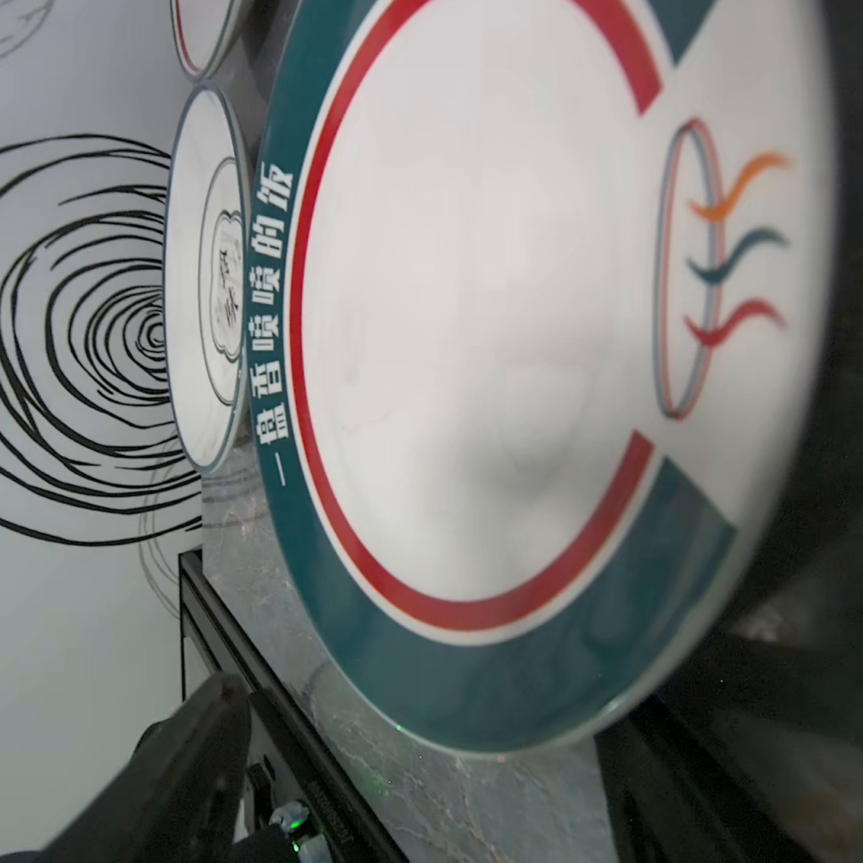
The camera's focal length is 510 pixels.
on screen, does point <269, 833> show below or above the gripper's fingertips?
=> below
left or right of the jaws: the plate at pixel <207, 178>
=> left
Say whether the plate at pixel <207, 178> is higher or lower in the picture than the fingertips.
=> higher
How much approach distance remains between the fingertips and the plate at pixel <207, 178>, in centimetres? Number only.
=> 29.0
